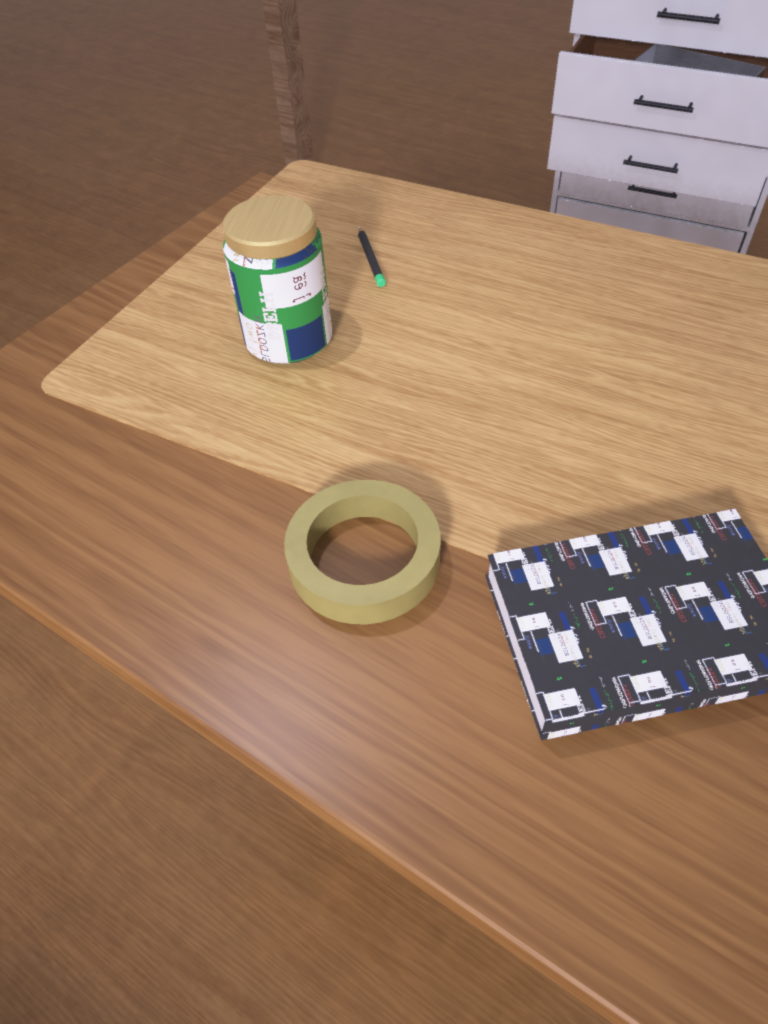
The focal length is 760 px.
Query: I'm trying to figure out how much farther back the pencil seen at (371, 258) is than pixel (518, 585). Any idea? No need to be exact. Spell it out.
Result: Twenty-seven centimetres.
Query: I'm trying to figure out how much farther back the jar seen at (278, 277) is than the book seen at (635, 621). Any idea? No need to be exact. Spell it out.
Result: Thirteen centimetres.
Query: I'm trying to figure out how much farther back pixel (595, 198) is than pixel (275, 262). Any idea? No need to be exact. Spell it out.
Result: One hundred fifty-three centimetres.
Query: I'm trying to figure out how much farther back pixel (86, 275) is than pixel (610, 703). Any idea? No need to be exact. Spell it out.
Result: One hundred eighty-four centimetres.
Query: I'm trying to figure out how much farther back pixel (31, 504) is than pixel (717, 680). Any idea? No need to be exact. Spell it out.
Result: Fourteen centimetres.
Query: Could you tell me how far apart the jar seen at (278, 277) and the pencil seen at (371, 258) really are? No need to be exact. Spell it out.
Result: Eighteen centimetres.
